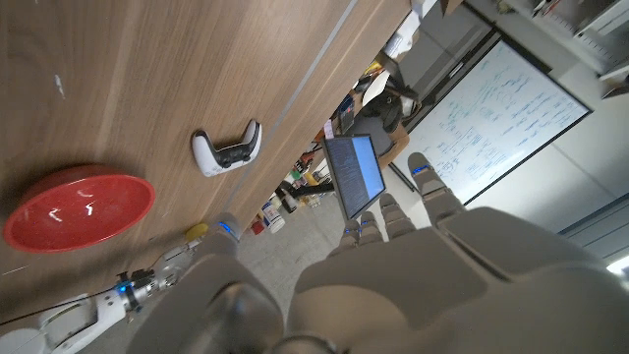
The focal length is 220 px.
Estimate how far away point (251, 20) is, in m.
0.338
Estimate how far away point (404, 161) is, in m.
2.124
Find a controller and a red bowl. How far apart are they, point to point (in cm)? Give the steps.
Controller: at (227, 151), depth ≈ 47.0 cm
Red bowl: at (78, 208), depth ≈ 36.2 cm
Gap across the image ≈ 22.9 cm
Depth gap = 47.0 − 36.2 = 10.8 cm
Total distance = √(gap across the image² + depth gap²) = √(22.9² + 10.8²) = 25.3 cm
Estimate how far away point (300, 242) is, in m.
1.753
